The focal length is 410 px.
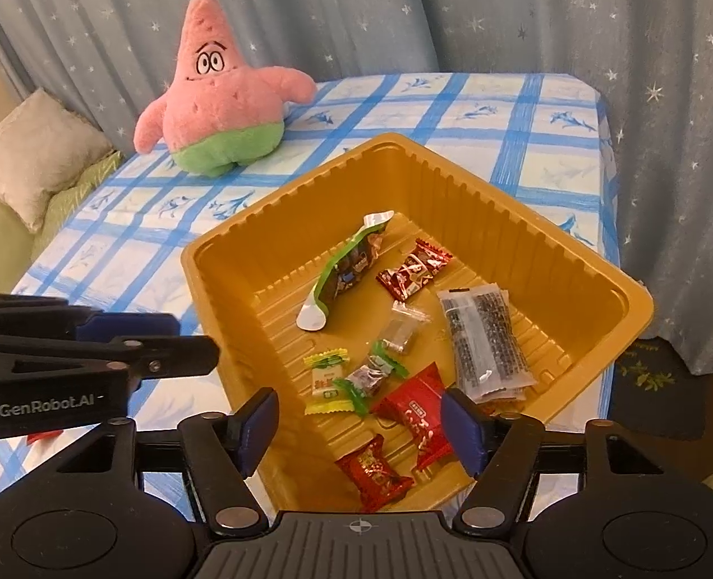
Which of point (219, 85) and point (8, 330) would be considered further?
point (219, 85)

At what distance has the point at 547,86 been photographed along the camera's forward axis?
19.73 inches

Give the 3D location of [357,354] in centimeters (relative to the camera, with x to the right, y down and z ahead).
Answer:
(0.1, 4.5, 29.0)

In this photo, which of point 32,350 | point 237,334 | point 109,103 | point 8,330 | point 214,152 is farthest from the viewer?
point 109,103

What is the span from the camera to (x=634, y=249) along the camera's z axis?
2.574ft

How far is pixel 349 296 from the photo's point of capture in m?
0.33

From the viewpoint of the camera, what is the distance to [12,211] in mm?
1032

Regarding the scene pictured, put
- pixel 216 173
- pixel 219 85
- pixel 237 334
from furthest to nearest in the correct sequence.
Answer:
pixel 216 173 > pixel 219 85 > pixel 237 334

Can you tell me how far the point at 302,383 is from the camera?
0.28m

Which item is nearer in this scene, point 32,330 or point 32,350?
point 32,350

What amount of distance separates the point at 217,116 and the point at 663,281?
95.8cm

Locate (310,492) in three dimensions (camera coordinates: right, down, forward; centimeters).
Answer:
(-2.2, 9.8, 18.5)

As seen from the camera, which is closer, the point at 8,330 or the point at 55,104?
the point at 8,330

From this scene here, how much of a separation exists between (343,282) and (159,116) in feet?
1.20

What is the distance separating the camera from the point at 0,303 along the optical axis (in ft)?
0.49

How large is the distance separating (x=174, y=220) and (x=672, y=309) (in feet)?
3.52

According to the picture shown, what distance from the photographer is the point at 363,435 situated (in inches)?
9.76

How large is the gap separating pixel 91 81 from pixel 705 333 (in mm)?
1846

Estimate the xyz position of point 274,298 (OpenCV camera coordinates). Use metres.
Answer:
(-0.069, 0.007, 0.349)

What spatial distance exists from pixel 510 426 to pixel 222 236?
0.29 meters

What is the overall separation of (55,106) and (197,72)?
44.48 inches

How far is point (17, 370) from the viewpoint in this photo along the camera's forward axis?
9.9 cm

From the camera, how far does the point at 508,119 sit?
454 millimetres
